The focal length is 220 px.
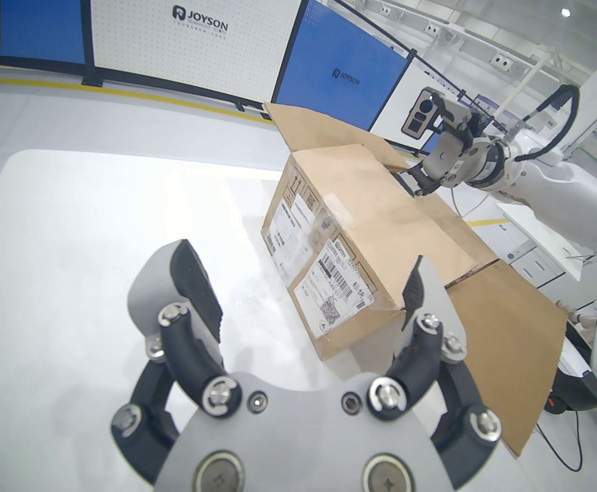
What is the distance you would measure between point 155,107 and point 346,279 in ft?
7.192

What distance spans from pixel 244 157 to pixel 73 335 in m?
1.722

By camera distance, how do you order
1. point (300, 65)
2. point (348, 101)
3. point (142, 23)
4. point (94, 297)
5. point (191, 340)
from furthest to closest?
1. point (348, 101)
2. point (300, 65)
3. point (142, 23)
4. point (94, 297)
5. point (191, 340)

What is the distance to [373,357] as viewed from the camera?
33.1 cm

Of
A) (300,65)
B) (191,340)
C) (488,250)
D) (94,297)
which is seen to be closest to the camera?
(191,340)

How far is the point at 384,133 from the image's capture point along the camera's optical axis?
3.148 metres

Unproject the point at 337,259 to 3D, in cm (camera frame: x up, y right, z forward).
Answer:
(-1.5, 3.7, 24.2)

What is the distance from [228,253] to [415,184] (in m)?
0.289

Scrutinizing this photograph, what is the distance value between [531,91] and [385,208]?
19.583ft

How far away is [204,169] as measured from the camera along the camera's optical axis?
0.447 metres

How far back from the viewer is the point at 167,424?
2.64 inches

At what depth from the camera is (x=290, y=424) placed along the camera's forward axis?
51 millimetres

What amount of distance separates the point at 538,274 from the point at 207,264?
3408 millimetres

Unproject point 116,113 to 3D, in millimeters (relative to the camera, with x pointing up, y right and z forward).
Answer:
(919, -1300, 1445)

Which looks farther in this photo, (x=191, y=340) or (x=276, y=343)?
(x=276, y=343)

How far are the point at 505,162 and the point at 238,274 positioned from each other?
1.299 feet

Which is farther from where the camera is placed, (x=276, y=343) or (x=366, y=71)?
(x=366, y=71)

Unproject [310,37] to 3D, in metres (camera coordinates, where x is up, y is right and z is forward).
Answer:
(1.886, 0.051, 1.912)

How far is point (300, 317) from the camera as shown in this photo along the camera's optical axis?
1.063ft

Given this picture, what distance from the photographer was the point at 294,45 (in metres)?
1.923

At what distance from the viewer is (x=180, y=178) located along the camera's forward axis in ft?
1.330

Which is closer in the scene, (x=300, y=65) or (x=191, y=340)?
(x=191, y=340)

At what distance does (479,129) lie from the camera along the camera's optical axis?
239mm
